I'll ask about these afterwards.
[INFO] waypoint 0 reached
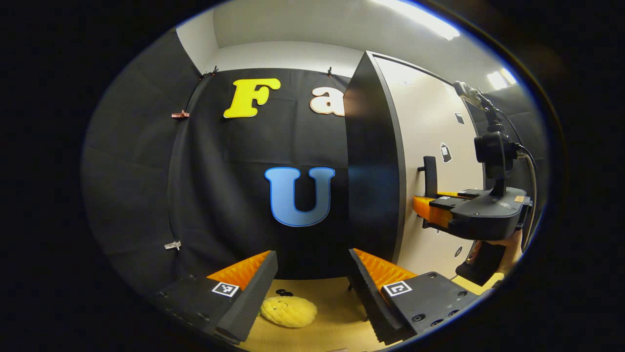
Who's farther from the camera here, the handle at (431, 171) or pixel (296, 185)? Pixel (296, 185).
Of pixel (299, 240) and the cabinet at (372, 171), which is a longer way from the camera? Pixel (299, 240).
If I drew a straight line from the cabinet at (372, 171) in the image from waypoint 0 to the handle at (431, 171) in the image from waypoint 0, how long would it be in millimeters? ~158 mm.
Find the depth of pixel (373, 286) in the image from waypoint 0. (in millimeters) ~73 mm.
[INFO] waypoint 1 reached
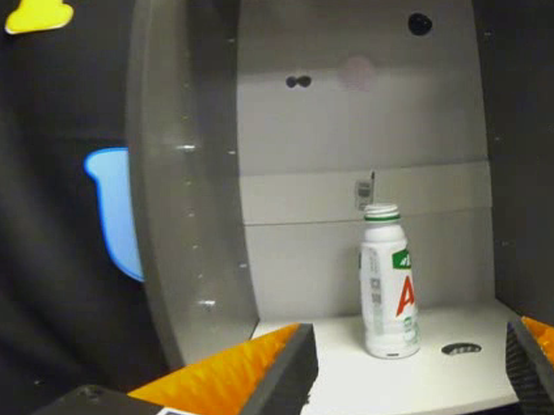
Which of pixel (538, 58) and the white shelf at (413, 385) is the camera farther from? The white shelf at (413, 385).
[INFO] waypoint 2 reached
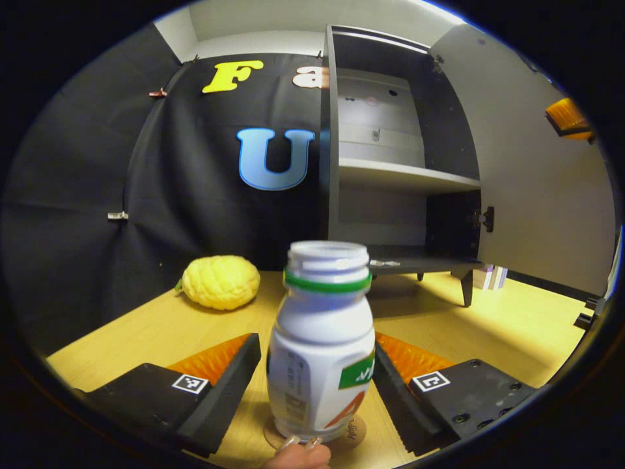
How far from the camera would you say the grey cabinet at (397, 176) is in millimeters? ~362 mm.
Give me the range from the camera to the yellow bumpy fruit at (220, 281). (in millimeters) ~379 mm.
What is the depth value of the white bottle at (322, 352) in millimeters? ~81 mm.
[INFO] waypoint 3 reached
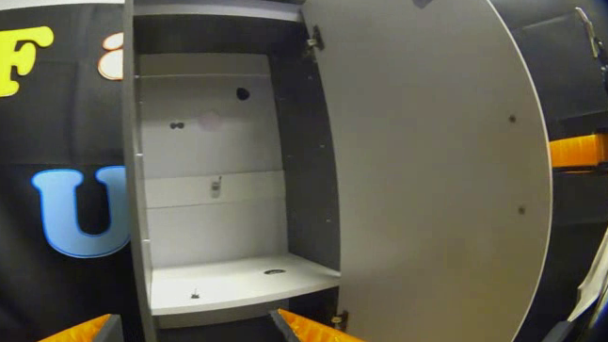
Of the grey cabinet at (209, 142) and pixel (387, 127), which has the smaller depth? Pixel (387, 127).
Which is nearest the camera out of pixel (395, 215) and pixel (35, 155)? Pixel (395, 215).
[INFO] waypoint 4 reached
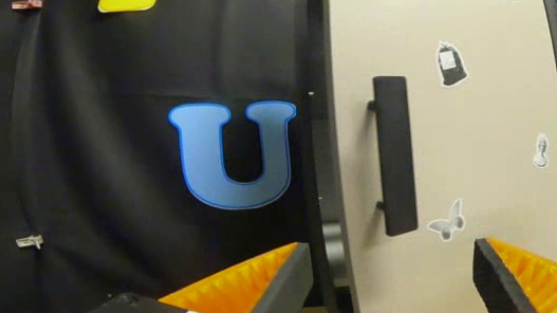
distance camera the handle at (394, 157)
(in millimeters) ~175 mm.
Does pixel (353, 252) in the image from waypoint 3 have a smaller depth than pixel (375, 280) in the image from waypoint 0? No.
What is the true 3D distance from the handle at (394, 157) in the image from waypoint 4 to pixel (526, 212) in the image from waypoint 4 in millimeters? ~237 mm.
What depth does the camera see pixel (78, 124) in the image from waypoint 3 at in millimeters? ~678 mm.
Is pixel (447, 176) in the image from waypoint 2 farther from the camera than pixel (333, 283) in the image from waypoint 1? No.
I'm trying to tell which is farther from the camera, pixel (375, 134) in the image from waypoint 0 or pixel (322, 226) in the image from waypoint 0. Pixel (322, 226) in the image from waypoint 0.
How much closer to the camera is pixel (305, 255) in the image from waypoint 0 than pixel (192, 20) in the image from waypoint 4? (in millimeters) 144 mm.
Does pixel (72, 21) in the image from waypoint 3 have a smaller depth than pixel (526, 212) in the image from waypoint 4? No.
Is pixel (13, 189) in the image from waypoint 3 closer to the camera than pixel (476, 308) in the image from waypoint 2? No.
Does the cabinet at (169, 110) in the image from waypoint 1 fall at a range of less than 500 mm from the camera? Yes.
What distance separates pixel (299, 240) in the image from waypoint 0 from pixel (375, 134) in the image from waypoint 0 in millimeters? ~591 mm.
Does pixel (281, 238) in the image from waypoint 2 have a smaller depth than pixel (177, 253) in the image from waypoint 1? No.
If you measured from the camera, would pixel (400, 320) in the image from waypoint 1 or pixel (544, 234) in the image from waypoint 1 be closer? Pixel (544, 234) in the image from waypoint 1.
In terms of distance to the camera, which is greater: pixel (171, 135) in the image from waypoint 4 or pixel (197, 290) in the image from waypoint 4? Pixel (171, 135) in the image from waypoint 4.
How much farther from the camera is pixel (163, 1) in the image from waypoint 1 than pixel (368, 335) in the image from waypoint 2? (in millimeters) 198 mm.
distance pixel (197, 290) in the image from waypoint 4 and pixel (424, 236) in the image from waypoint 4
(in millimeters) ~176 mm.
